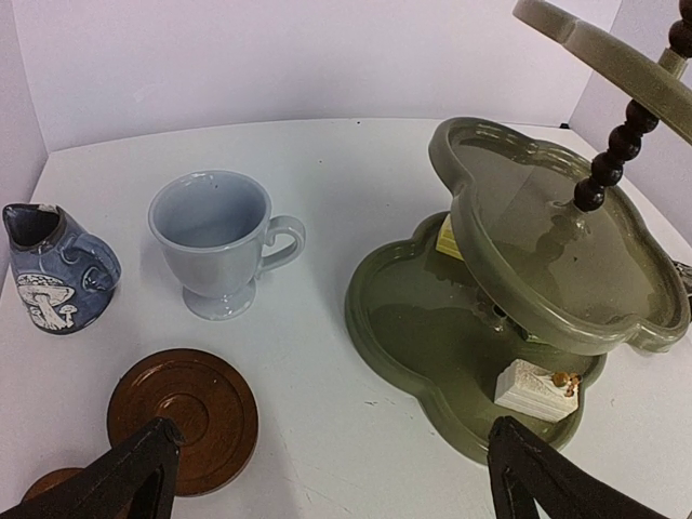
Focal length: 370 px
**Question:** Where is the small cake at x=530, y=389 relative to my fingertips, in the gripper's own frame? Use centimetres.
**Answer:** Right: 14.9 cm, down: 11.0 cm, forward: 11.4 cm.

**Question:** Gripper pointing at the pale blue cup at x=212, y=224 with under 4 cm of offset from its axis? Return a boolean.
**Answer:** False

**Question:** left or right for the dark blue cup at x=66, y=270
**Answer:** Left.

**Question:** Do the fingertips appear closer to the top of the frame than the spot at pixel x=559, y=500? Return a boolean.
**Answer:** True.

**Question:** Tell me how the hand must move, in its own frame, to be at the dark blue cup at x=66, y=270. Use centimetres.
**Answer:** Left: 20.4 cm, down: 2.2 cm, forward: 13.8 cm.

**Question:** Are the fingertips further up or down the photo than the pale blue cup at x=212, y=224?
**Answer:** Down.

